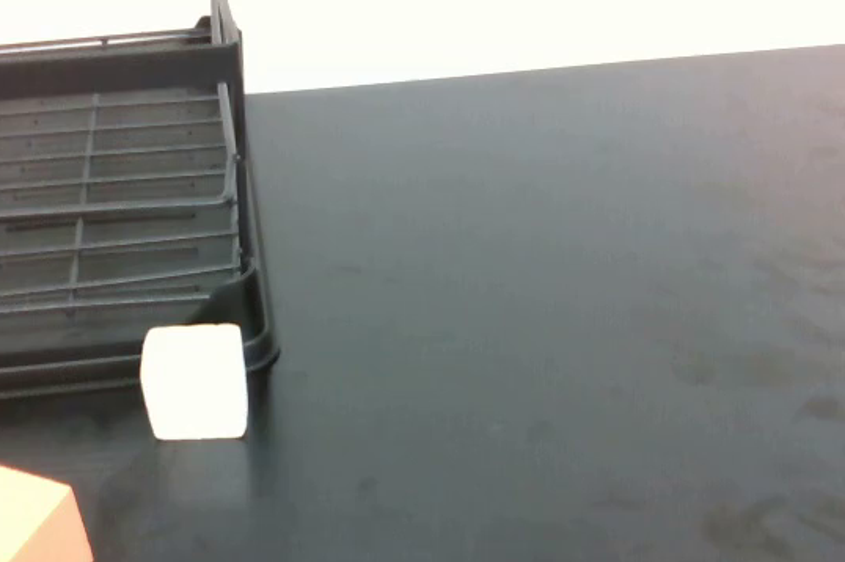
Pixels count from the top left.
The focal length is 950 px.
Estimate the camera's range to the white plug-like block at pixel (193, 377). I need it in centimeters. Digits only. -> 36.8
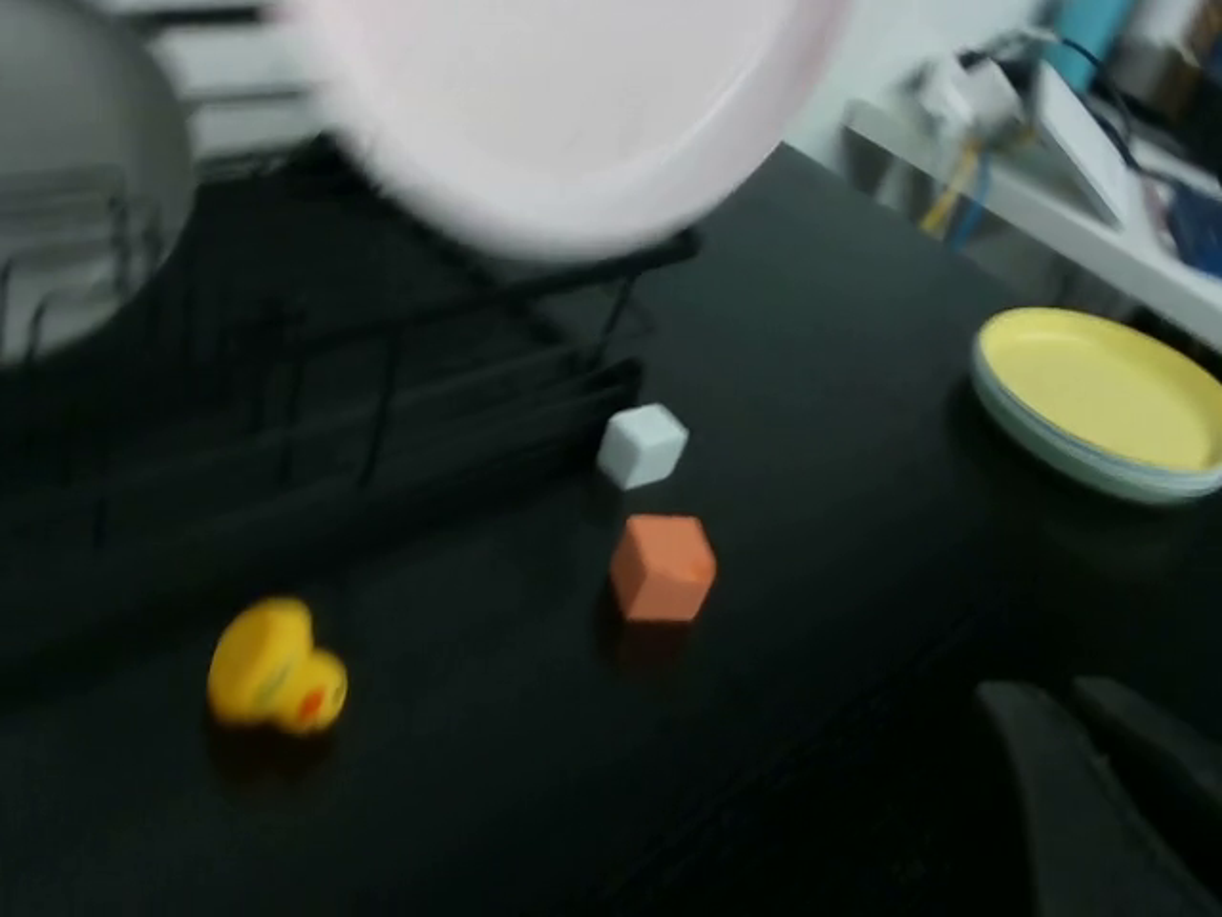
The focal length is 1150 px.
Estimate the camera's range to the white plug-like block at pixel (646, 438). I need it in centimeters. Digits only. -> 62.2
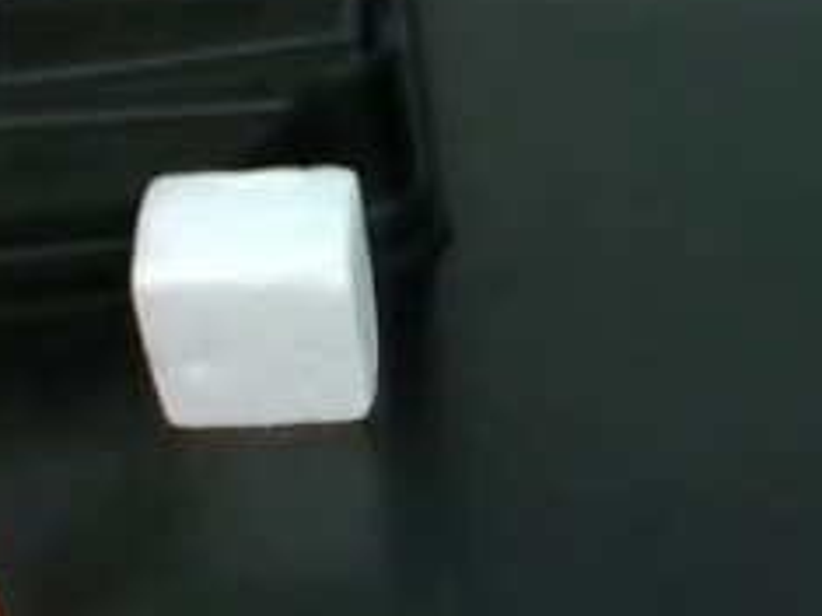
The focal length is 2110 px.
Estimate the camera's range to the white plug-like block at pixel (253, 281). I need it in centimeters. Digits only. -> 36.5
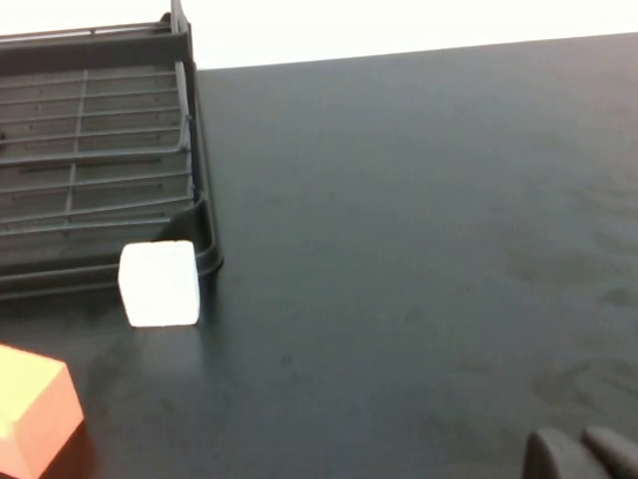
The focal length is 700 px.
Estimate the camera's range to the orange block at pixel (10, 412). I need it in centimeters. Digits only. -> 28.8
